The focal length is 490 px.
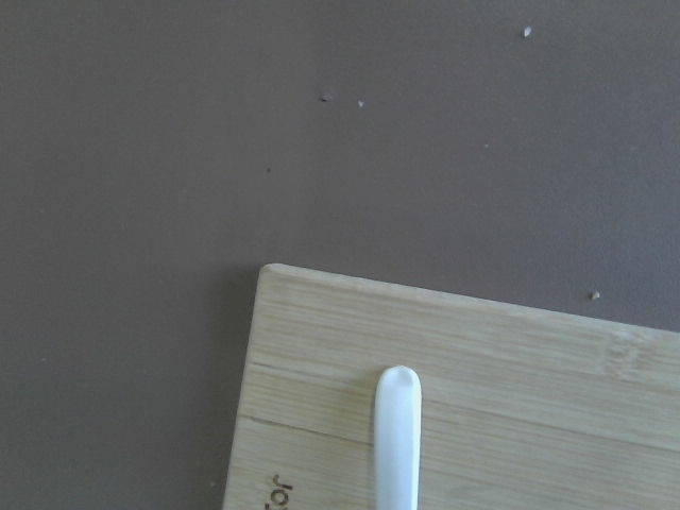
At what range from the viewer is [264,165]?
0.218m

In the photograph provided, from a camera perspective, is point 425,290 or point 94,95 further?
point 94,95

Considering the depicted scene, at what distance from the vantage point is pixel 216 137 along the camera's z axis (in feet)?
0.726

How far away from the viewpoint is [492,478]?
19.0cm

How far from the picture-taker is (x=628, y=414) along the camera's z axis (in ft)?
0.597

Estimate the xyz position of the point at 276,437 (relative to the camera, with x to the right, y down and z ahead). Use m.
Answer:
(-0.027, 0.076, 0.202)

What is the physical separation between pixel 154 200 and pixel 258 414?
0.353ft

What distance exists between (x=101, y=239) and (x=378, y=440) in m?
0.156

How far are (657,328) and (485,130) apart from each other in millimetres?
105

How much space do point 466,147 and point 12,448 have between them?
0.261 metres

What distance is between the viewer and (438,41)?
205mm

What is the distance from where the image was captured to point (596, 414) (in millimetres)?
184

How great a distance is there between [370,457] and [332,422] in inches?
0.81

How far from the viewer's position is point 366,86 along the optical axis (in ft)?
0.690

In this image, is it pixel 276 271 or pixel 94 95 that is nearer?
pixel 276 271

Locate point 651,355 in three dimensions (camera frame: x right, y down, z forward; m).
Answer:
(0.114, 0.038, 0.181)

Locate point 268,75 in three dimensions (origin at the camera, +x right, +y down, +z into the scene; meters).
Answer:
(-0.032, -0.078, 0.217)

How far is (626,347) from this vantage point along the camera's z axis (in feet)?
0.597

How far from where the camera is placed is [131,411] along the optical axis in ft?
0.761

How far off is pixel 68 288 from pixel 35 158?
64 mm
